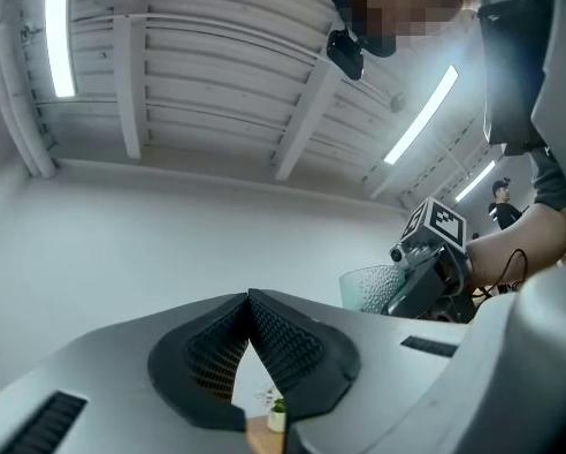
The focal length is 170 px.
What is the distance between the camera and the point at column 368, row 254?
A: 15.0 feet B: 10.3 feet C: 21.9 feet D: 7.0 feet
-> D
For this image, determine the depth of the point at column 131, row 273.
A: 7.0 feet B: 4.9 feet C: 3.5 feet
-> C
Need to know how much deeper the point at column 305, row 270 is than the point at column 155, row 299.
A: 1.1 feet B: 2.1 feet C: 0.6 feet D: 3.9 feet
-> B
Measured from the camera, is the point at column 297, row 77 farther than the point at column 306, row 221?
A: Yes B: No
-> B
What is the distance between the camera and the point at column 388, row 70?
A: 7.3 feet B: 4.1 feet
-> B
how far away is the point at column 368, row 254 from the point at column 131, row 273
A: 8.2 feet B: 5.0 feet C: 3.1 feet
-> A
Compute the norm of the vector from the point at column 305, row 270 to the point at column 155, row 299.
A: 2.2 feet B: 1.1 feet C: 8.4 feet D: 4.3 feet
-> D
